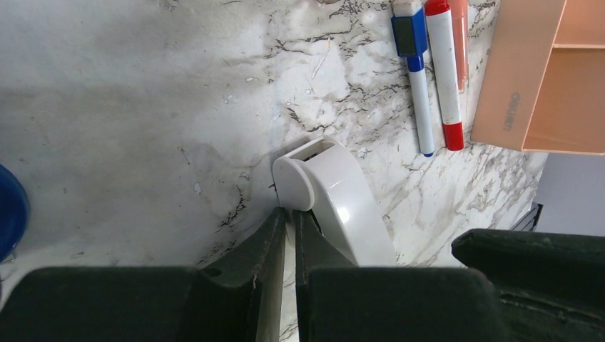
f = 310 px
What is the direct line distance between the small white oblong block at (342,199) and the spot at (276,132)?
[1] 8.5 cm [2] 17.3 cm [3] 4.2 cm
3
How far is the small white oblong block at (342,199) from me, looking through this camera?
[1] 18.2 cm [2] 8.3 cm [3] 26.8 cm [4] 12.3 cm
4
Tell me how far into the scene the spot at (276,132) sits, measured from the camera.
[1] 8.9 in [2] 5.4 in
2
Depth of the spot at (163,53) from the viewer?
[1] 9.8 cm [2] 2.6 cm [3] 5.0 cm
1
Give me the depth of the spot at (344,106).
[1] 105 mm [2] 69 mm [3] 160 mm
3
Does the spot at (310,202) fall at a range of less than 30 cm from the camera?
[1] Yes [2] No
1
